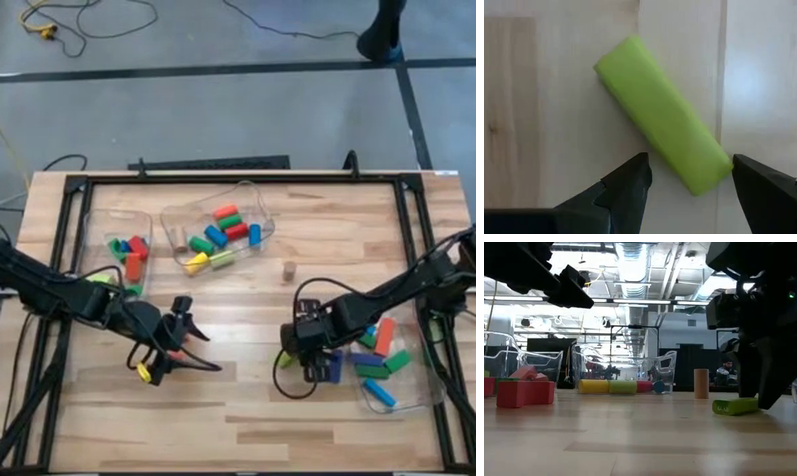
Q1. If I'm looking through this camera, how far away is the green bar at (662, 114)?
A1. Close to 3.9 in.

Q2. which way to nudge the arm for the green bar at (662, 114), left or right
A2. Left, I think.

